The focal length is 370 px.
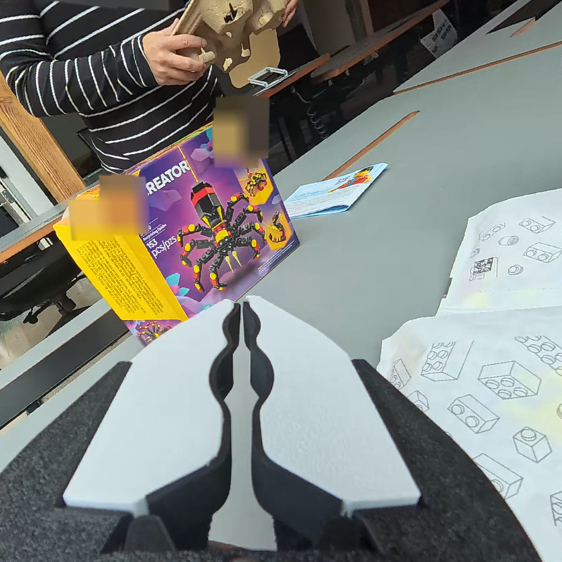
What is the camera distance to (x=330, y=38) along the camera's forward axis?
214.32 inches

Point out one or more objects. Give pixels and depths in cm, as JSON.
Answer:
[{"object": "moulded pulp tray", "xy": [241, 17], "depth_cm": 68.0}]

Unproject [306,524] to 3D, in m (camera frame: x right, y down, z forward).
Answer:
(0.005, 0.046, 0.065)

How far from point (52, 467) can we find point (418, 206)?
371mm

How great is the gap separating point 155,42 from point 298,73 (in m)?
1.61

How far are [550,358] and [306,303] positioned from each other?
17.5 centimetres

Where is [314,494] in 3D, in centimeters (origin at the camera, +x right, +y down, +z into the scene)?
(0.6, 3.8, 6.1)

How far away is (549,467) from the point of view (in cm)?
13.3

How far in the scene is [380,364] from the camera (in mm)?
204

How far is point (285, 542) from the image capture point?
0.15 m

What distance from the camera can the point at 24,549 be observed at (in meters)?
0.05

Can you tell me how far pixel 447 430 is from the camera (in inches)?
5.99

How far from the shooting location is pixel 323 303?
11.73 inches

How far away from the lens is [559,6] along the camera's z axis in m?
0.86
